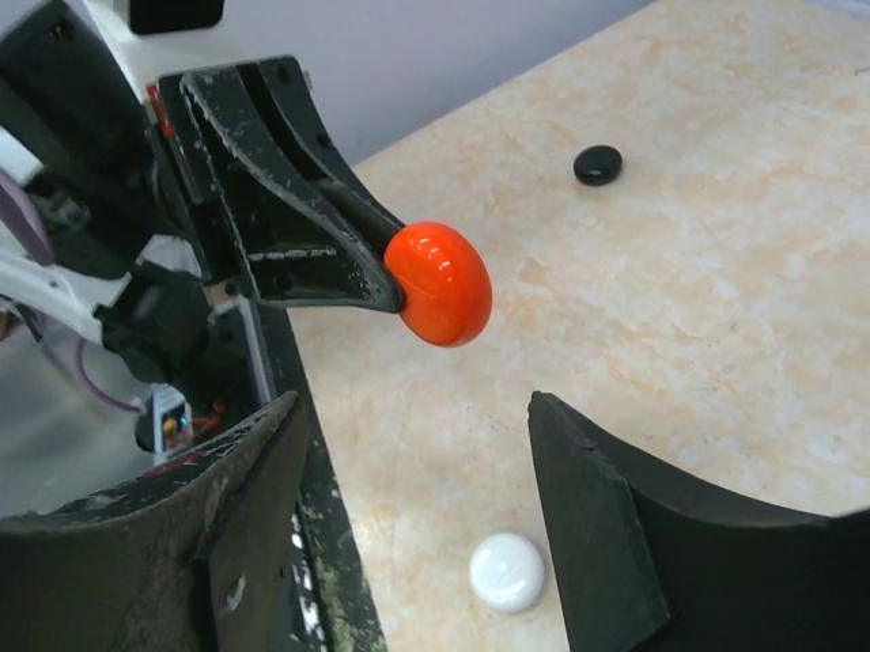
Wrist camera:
(1) Quick one: is the red-orange earbud under 4.5 cm wide? (Y/N)
Solution: Y
(2) How long is the red-orange earbud physically?
Solution: I'd say 4.7 cm.
